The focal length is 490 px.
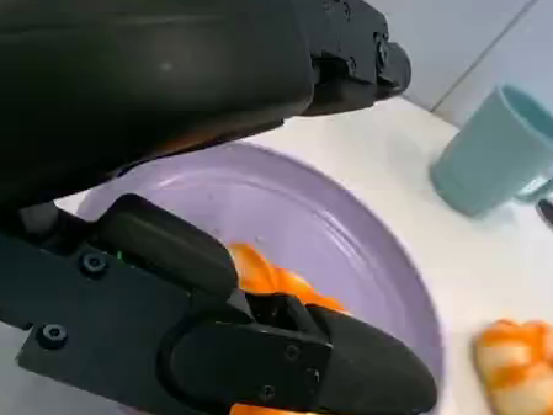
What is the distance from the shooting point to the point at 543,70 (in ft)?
1.44

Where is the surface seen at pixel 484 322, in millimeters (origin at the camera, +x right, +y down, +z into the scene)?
(146, 81, 326)

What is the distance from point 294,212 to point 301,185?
18 millimetres

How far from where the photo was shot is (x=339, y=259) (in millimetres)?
290

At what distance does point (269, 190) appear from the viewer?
0.980ft

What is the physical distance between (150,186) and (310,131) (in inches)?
6.32

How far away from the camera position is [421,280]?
279 millimetres

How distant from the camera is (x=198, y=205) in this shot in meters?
0.27

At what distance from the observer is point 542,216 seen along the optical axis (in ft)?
1.51

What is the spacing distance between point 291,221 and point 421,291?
8.8cm

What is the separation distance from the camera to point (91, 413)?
0.19 meters

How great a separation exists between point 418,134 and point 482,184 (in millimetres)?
95

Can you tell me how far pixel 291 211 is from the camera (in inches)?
11.72

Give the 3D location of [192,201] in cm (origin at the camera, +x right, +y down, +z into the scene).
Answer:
(-4.5, -0.3, 26.8)

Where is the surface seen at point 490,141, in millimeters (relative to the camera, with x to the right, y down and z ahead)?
(160, -50, 353)

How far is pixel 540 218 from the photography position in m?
0.46

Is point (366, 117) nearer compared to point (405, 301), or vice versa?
point (405, 301)

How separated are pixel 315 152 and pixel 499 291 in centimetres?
17.6

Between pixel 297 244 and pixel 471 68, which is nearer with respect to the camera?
pixel 297 244

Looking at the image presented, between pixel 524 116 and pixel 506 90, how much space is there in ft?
0.09

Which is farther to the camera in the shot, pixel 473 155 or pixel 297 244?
pixel 473 155
